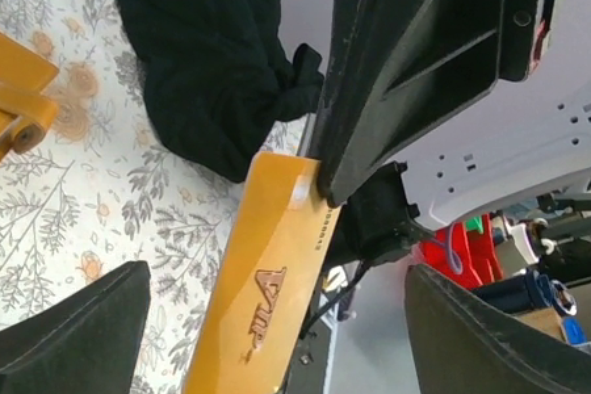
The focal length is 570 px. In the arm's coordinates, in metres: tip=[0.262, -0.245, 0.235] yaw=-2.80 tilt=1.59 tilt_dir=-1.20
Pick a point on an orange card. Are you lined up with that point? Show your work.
Orange card: pixel (262, 293)
Spot straight below the gripper: (224, 290)
Offset right in the image ≈ 0.014 m
Offset up in the image ≈ 0.006 m
Image right, in the arm's axes = (cos(yaw), sin(yaw)) = (cos(-2.80), sin(-2.80)) = (-0.942, -0.335)
Image up, in the arm's axes = (-sin(yaw), cos(yaw)) = (0.335, -0.942)
Move = offset right × image right + offset up × image up = 0.014 × (-0.942, -0.335) + 0.006 × (0.335, -0.942) = (-0.011, -0.010) m
Target = tip + move = (0.262, -0.245) + (-0.011, -0.010) = (0.251, -0.255) m
Length of the move = √((-0.011)² + (-0.010)²) = 0.015 m
Lined up (within 0.02 m)? 0.015 < 0.02, so yes
